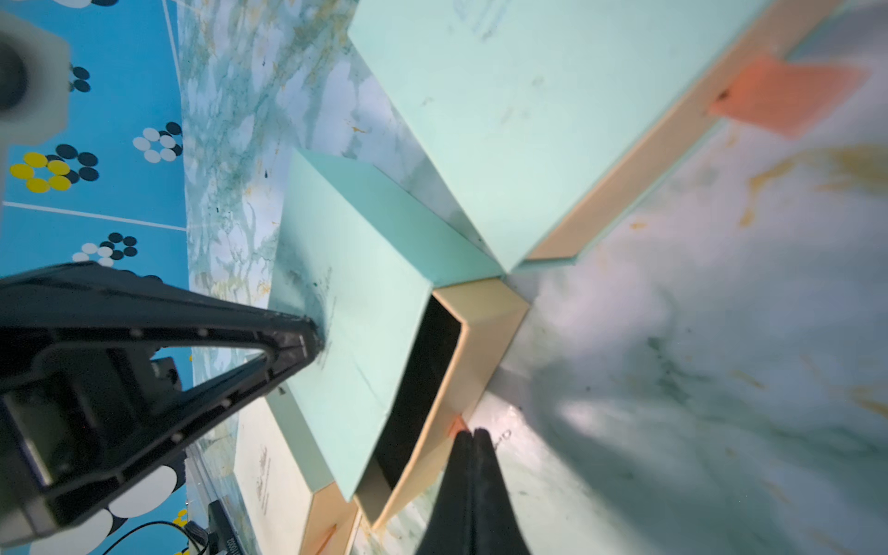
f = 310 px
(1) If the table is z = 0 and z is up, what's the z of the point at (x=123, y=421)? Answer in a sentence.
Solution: The point at (x=123, y=421) is 8.5 centimetres above the table.
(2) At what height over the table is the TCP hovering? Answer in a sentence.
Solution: To bring its tips level with the table, the hand must descend 1.9 centimetres.
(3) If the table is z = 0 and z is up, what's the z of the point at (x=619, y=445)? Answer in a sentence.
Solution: The point at (x=619, y=445) is 0.0 centimetres above the table.
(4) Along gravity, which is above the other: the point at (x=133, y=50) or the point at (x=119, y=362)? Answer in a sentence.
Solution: Of the point at (x=133, y=50) and the point at (x=119, y=362), the point at (x=119, y=362) is higher.
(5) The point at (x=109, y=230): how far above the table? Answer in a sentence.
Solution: Measured up from the table, the point at (x=109, y=230) is at 7.0 centimetres.
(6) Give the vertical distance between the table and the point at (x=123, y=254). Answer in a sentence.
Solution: The point at (x=123, y=254) is 5.8 centimetres above the table.
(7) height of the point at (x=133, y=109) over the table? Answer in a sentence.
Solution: Measured up from the table, the point at (x=133, y=109) is at 4.0 centimetres.
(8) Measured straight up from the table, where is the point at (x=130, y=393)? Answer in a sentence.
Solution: Measured up from the table, the point at (x=130, y=393) is at 8.3 centimetres.
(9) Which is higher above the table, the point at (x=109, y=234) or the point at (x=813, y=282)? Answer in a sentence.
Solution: Of the point at (x=109, y=234) and the point at (x=813, y=282), the point at (x=109, y=234) is higher.
